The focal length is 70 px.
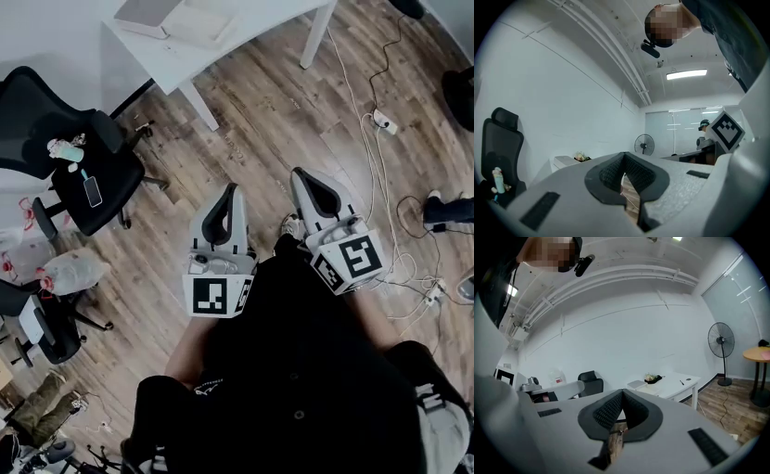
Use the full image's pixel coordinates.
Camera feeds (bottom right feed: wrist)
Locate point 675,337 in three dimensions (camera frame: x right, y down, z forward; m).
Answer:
(1.081, -0.347, 1.202)

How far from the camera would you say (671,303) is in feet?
4.24

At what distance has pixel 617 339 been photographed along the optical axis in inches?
49.25

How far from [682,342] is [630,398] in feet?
5.52

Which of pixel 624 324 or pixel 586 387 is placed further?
pixel 624 324

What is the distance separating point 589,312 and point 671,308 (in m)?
1.93

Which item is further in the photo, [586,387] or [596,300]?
[596,300]

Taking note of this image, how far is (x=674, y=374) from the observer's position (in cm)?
99.7

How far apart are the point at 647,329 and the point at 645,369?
2.471ft

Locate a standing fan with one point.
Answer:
(721, 341)

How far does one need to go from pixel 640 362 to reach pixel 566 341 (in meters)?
1.65

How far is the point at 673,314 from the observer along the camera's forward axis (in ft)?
4.12

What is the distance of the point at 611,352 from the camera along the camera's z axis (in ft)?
4.05

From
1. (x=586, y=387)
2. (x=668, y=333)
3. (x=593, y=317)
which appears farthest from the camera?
(x=593, y=317)

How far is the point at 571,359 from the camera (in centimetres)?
125.8

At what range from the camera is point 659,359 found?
1.18 metres

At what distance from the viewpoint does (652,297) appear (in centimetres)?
132.9

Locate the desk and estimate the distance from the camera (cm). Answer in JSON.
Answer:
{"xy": [679, 384], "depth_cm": 65.5}

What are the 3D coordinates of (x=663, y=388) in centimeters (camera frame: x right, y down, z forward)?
(49.0, 40.4, 72.7)
